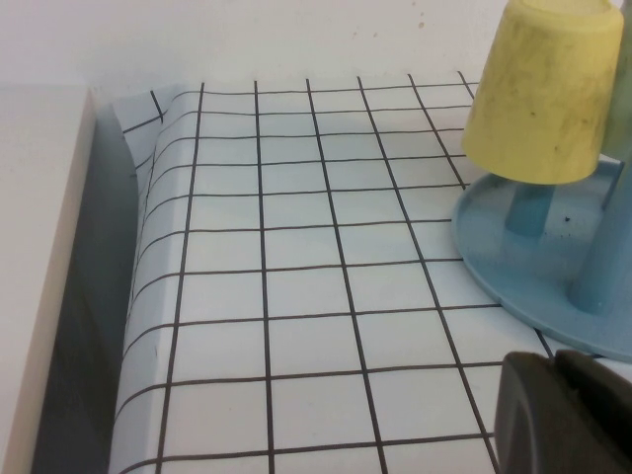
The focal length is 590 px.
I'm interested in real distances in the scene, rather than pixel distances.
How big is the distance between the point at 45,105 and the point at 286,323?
35.2cm

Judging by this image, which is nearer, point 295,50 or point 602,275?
point 602,275

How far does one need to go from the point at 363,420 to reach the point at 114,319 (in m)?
0.49

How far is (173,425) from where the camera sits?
0.934 feet

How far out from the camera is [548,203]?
0.38 m

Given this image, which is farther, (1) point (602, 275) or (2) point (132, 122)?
(2) point (132, 122)

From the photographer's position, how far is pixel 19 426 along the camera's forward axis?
298 millimetres

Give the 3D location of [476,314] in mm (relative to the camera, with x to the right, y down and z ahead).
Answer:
(93, 39, 340)

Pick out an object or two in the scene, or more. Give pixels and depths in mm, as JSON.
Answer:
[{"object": "stand", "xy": [523, 268], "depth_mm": 366}, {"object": "yellow cup", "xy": [545, 89], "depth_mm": 308}]

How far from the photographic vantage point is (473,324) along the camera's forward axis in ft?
1.10

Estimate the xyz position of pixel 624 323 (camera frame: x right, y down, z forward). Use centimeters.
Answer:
(17.2, 4.3, 33.1)

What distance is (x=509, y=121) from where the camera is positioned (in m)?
0.33

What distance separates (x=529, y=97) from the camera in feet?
1.03

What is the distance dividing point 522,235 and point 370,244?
10.0cm

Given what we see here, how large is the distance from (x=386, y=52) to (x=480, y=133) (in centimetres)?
26.4

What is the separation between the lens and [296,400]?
0.968ft

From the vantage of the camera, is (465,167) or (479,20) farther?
(479,20)

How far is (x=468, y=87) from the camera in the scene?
0.57m
